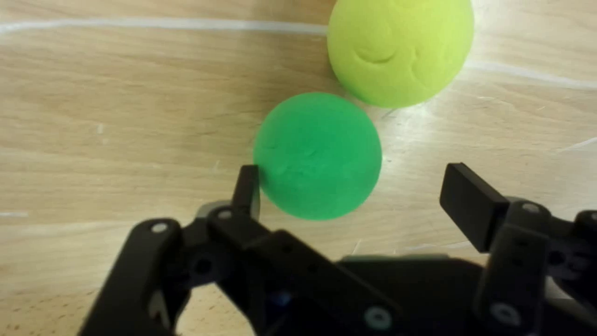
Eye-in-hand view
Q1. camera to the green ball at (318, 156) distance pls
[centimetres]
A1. Estimated at 13.7 centimetres.

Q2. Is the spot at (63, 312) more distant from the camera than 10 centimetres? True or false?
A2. True

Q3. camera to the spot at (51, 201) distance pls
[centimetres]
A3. Roughly 17.1 centimetres.

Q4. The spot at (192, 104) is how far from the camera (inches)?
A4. Estimated at 6.7 inches.

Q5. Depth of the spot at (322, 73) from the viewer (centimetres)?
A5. It's 17.9 centimetres away.

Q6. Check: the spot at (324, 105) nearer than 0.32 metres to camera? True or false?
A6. True

